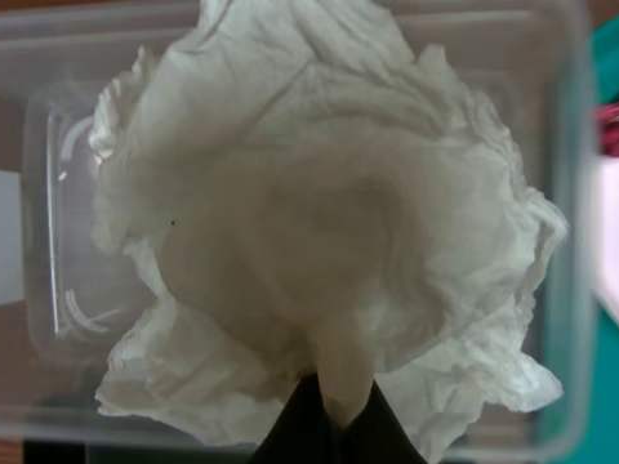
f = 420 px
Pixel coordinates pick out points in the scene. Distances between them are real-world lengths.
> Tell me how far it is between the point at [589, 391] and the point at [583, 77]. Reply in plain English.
My estimate is 194 mm.
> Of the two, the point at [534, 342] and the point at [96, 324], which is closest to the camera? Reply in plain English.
The point at [534, 342], it seems.
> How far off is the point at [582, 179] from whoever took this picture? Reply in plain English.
About 228 mm.
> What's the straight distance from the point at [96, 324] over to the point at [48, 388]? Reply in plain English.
49 mm
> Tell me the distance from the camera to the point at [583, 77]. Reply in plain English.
It's about 149 mm away.
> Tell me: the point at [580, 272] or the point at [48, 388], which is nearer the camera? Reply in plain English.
The point at [580, 272] is nearer.
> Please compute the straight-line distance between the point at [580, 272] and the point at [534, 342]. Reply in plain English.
The distance is about 50 mm.
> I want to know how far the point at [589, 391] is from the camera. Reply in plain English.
It's roughly 242 mm from the lens.
